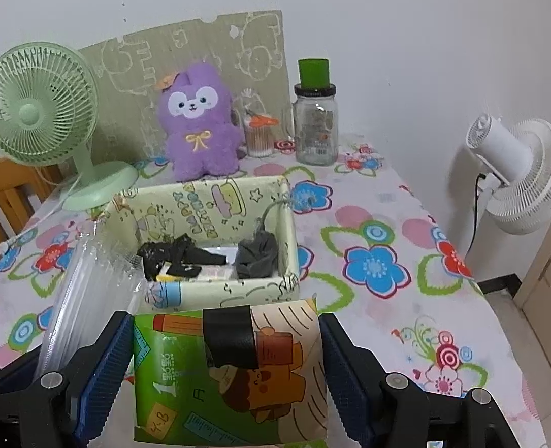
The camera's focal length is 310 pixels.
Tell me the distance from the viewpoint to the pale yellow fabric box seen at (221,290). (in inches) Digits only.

8.2

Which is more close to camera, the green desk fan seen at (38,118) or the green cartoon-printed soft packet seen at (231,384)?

green cartoon-printed soft packet

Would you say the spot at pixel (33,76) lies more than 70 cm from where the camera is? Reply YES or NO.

NO

